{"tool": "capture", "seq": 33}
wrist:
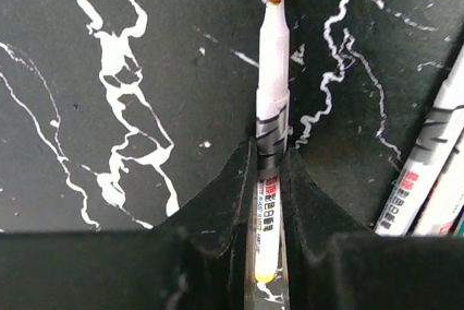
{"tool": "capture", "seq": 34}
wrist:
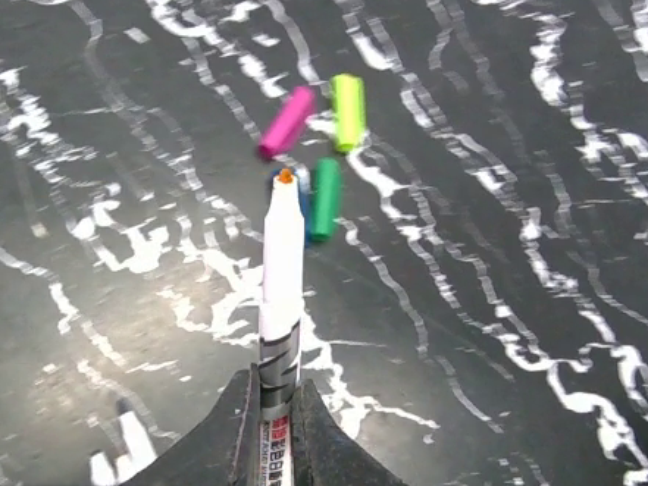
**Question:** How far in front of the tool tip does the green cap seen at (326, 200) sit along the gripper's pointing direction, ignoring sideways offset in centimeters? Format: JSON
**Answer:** {"result_cm": 15.4}

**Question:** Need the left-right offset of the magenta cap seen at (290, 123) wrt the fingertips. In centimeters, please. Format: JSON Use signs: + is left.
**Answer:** {"left_cm": -0.4}

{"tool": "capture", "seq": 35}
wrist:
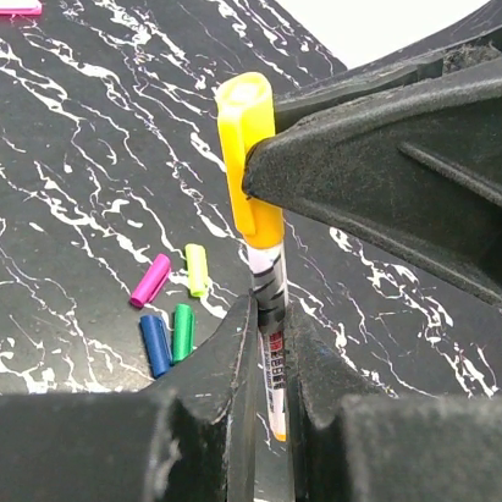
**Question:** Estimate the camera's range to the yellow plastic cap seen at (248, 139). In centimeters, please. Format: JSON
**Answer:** {"result_cm": 10.3}

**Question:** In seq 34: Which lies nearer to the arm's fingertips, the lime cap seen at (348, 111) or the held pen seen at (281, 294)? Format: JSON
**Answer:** {"result": "held pen"}

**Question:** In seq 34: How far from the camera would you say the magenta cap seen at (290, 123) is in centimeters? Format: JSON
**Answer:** {"result_cm": 29.6}

